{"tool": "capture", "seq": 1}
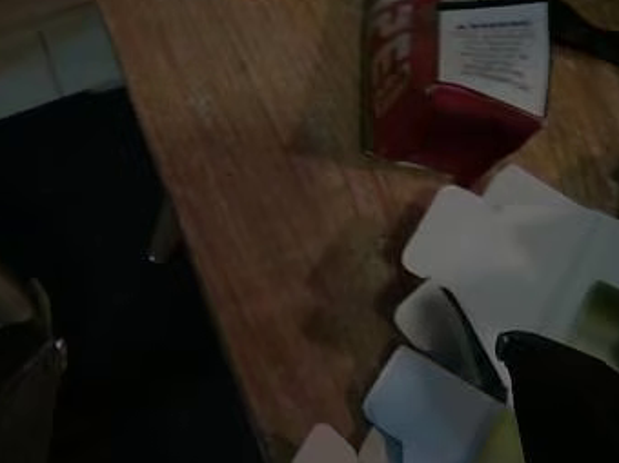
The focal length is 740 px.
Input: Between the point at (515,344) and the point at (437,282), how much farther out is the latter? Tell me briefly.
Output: By about 6.5 cm.
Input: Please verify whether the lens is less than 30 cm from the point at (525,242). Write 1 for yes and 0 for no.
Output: 1
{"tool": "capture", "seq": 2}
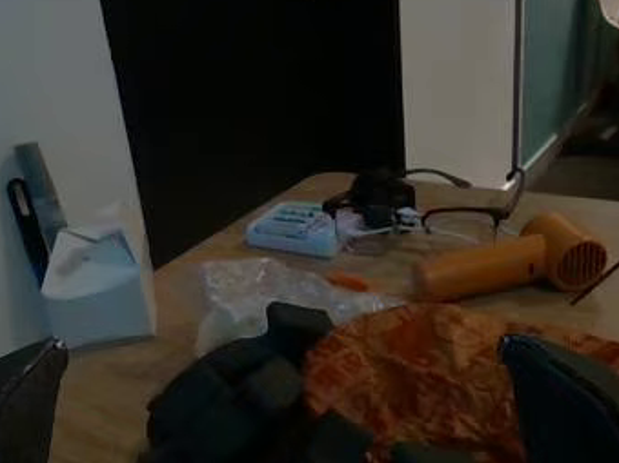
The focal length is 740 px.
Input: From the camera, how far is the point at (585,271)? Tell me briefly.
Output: 49.7 cm from the camera.
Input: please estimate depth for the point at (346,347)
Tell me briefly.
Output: Maybe 30.5 cm.
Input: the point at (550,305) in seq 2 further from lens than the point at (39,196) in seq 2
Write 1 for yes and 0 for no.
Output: 0
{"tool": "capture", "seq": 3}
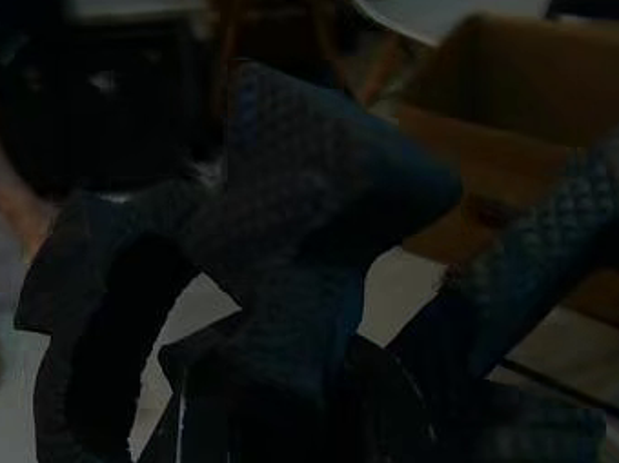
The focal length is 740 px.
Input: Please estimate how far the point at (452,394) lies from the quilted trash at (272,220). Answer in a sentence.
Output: My estimate is 3.5 cm.
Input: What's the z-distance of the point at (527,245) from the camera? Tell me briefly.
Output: Roughly 10.4 cm.
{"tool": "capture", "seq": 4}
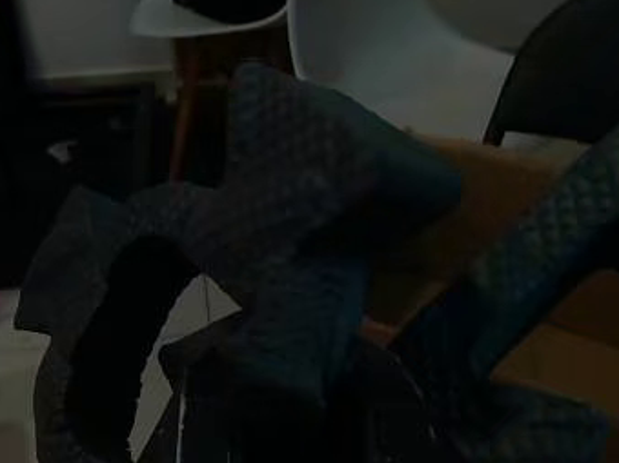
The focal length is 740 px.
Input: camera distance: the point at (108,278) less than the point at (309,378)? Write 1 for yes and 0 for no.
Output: 0
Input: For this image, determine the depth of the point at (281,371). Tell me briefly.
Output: Roughly 7.8 cm.
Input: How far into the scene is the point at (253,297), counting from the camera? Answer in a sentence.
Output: Its depth is about 8.8 cm.
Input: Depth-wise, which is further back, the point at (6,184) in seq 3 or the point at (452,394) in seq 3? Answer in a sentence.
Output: The point at (6,184) in seq 3 is the farther one.
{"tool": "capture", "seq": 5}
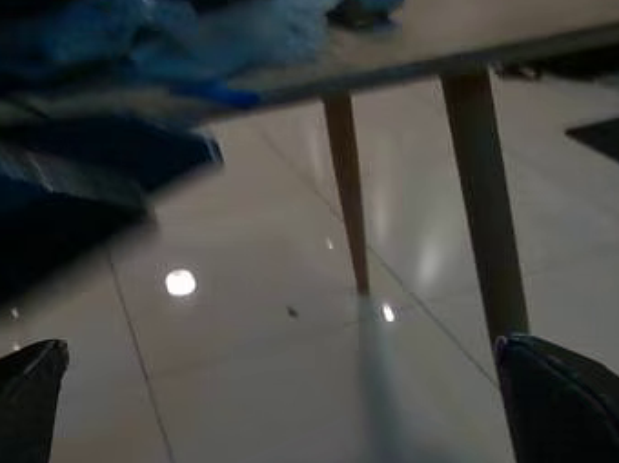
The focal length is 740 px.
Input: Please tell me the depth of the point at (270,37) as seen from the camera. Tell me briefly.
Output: Around 59.5 cm.
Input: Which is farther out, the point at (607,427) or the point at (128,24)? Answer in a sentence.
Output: It would be the point at (128,24).
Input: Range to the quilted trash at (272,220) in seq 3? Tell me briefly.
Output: Around 9.3 cm.
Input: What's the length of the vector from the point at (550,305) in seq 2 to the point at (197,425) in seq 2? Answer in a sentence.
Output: I get 28.3 cm.
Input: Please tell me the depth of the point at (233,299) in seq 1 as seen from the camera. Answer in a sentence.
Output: It's about 17.9 cm away.
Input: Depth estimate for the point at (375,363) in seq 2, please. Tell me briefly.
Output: 30.1 cm.
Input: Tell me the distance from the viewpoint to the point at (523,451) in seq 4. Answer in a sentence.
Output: It's 9.6 cm away.
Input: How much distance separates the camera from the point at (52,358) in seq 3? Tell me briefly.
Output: Somewhere near 12.0 cm.
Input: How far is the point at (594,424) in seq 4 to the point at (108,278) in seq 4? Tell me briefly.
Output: approx 7.1 cm
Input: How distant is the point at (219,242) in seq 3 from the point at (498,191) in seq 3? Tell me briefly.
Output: Close to 63.6 cm.
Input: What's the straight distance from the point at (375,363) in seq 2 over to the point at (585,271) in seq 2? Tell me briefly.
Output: About 24.8 cm apart.
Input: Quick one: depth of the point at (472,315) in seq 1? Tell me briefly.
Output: Roughly 17.1 cm.
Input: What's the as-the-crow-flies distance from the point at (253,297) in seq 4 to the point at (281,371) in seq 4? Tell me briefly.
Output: Just about 1.2 cm.
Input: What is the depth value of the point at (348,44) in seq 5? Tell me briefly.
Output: Roughly 66.1 cm from the viewpoint.
